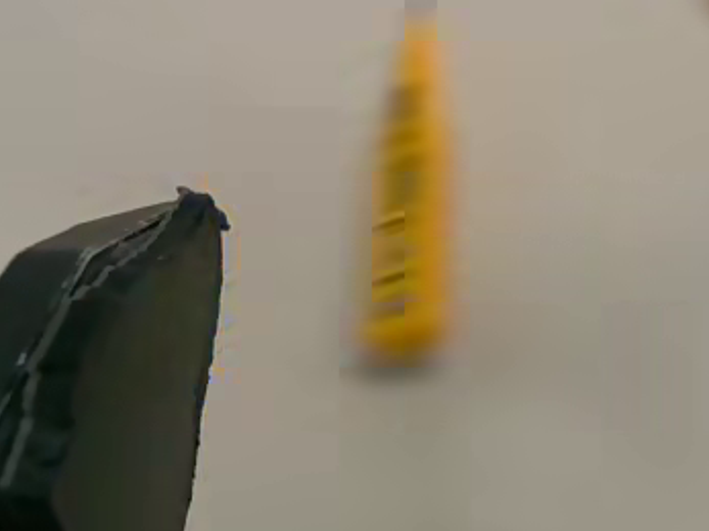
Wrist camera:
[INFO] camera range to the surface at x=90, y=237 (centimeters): 8.0
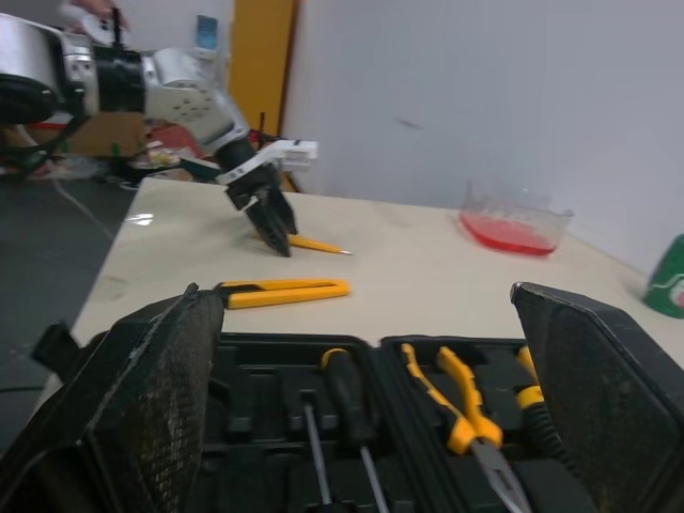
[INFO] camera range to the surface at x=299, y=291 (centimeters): 41.3
